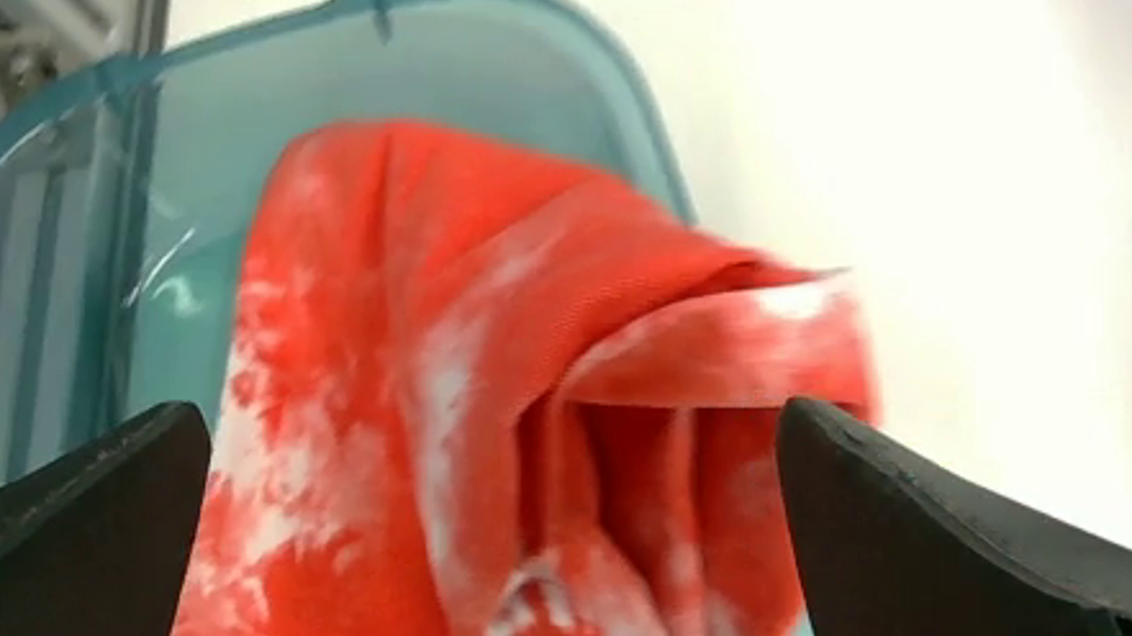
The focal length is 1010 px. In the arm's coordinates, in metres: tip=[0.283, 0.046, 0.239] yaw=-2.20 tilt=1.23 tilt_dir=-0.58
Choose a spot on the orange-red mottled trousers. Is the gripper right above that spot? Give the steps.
Orange-red mottled trousers: pixel (491, 527)
Going straight down, the gripper lands at: (544, 504)
Error right in the picture ~ -0.011 m
Error up in the picture ~ -0.005 m
Picture right, in the arm's axes = (cos(yaw), sin(yaw)) = (cos(-2.20), sin(-2.20)) = (-0.589, -0.808)
Picture up, in the arm's axes = (-sin(yaw), cos(yaw)) = (0.808, -0.589)
Move = error right * picture right + error up * picture up = -0.011 * (-0.589, -0.808) + (-0.005) * (0.808, -0.589) = (0.002, 0.012) m
Goal = tip + move = (0.283, 0.046) + (0.002, 0.012) = (0.285, 0.058) m
Distance to move = sqrt(0.002**2 + 0.012**2) = 0.012 m
Lined up (within 0.02 m)? 0.012 < 0.02, so yes
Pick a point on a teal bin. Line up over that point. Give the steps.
Teal bin: pixel (391, 6)
Going straight down, the gripper lands at: (544, 504)
Error right in the picture ~ -0.055 m
Error up in the picture ~ 0.178 m
Picture right, in the arm's axes = (cos(yaw), sin(yaw)) = (cos(-2.20), sin(-2.20)) = (-0.589, -0.808)
Picture up, in the arm's axes = (-sin(yaw), cos(yaw)) = (0.808, -0.589)
Move = error right * picture right + error up * picture up = -0.055 * (-0.589, -0.808) + 0.178 * (0.808, -0.589) = (0.176, -0.060) m
Goal = tip + move = (0.283, 0.046) + (0.176, -0.060) = (0.459, -0.014) m
Distance to move = sqrt(0.176**2 + (-0.060)**2) = 0.186 m
Lined up before the move (within 0.02 m)? 0.186 >= 0.02, so no
